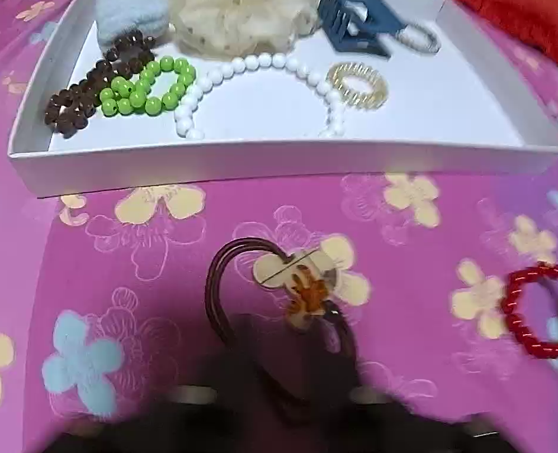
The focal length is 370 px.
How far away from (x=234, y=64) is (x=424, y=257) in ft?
0.517

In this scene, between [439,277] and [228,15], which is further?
[228,15]

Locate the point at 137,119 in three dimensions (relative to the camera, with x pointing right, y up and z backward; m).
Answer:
(-0.078, 0.060, -0.186)

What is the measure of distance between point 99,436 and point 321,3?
294 mm

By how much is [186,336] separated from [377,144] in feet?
0.395

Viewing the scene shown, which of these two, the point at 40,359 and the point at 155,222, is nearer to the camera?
the point at 40,359

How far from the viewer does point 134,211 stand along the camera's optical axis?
15.9 centimetres

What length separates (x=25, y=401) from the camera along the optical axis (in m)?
0.108

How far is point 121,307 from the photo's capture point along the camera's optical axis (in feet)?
0.448

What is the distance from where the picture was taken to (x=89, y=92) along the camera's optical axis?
0.182 meters

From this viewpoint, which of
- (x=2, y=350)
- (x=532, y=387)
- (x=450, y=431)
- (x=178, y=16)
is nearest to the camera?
(x=450, y=431)

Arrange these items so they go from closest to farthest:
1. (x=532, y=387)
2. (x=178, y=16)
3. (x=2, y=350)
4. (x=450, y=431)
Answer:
(x=450, y=431)
(x=2, y=350)
(x=532, y=387)
(x=178, y=16)

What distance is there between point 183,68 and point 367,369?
189 mm

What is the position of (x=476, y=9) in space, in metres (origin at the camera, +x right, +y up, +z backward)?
(0.261, 0.292, -0.371)

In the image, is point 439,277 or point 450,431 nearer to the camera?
point 450,431

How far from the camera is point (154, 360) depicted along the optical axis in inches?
5.04

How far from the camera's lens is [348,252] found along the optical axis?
0.165m

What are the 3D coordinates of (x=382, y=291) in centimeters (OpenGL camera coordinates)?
(4.7, -2.9, -15.8)

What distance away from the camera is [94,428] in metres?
0.061

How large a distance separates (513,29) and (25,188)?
55.1 centimetres

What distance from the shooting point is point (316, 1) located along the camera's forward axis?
0.241 metres

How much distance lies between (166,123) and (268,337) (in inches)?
4.91

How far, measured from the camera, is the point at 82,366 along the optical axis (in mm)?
121
